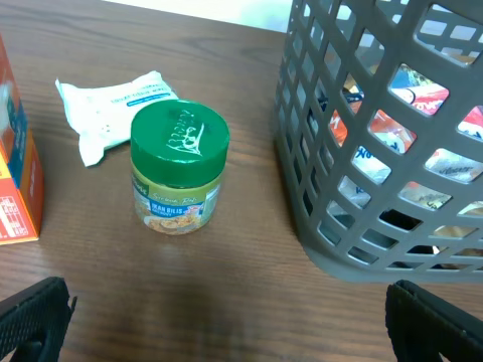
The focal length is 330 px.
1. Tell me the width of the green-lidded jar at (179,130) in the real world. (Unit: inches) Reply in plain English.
Looks like 2.4 inches.
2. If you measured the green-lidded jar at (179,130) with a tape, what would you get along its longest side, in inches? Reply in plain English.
It's 3.9 inches long.
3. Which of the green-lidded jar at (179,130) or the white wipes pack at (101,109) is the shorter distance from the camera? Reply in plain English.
The green-lidded jar, I think.
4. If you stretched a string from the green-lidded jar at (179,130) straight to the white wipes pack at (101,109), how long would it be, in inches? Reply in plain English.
That's roughly 4.5 inches.
